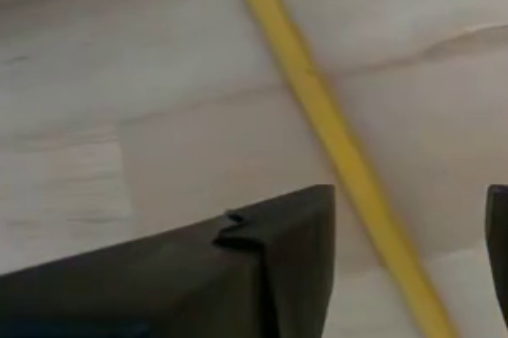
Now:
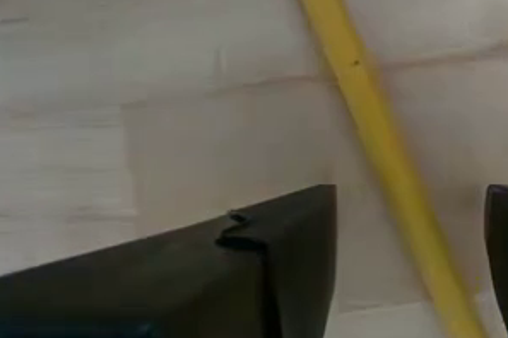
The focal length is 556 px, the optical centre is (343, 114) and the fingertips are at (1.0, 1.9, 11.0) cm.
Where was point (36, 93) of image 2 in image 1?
[41, 118]
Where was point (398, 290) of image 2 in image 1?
[357, 262]
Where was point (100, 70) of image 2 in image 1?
[94, 95]
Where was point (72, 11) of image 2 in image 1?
[68, 47]
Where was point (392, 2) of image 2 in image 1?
[334, 21]
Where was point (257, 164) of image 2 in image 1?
[234, 164]
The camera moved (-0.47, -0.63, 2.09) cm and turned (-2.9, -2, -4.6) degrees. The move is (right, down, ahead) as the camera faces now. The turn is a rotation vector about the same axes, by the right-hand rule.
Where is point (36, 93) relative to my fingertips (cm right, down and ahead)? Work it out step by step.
Match in image 1: (41, 118)
Lens distortion: small
Corrected for the turn = (41, 118) rotated by (2.9, 2, 4.6) degrees = (67, 67)
Shift in x = 67 - 36 = 31 px
Pixels from centre = 67 - 343 = -276 px
Depth = (focal length * move right - pixels from centre * move ahead) / shift = (556 * (-0.47) - (-276) * 2.09) / 31 = (-261.32 - (-576.84)) / 31 = 315.52 / 31 = 10.2 cm
Right of the camera = (x - centre x) * depth / focal length = (36 - 343) * 10.2 / 556 = -5.6 cm
Down from the camera = (y - centre y) * depth / focal length = (93 - 114) * 10.2 / 556 = -0.4 cm
From the fingertips = (right, down, depth) - fingertips = (-5.6, -0.4, 10.2) - (1.0, 1.9, 11.0) = (-6.6, -2.3, -0.8) cm
Between the fingers? no
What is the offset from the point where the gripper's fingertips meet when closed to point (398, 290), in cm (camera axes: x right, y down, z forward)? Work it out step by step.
Match in image 1: (357, 262)
Lens distortion: small
Corrected for the turn = (357, 262) rotated by (2.9, 2, 4.6) degrees = (365, 234)
Shift in y = 234 - 290 = -56 px
Pixels from centre = 234 - 114 = 120 px
Depth = (focal length * move down - pixels from centre * move ahead) / shift = (556 * (-0.63) - 120 * 2.09) / (-56) = (-350.28 - 250.8) / (-56) = -601.08 / (-56) = 10.7 cm
Right of the camera = (x - centre x) * depth / focal length = (398 - 343) * 10.7 / 556 = 1.1 cm
Down from the camera = (y - centre y) * depth / focal length = (290 - 114) * 10.7 / 556 = 3.4 cm
From the fingertips = (right, down, depth) - fingertips = (1.1, 3.4, 10.7) - (1.0, 1.9, 11.0) = (0.1, 1.5, -0.3) cm
Between the fingers? maybe
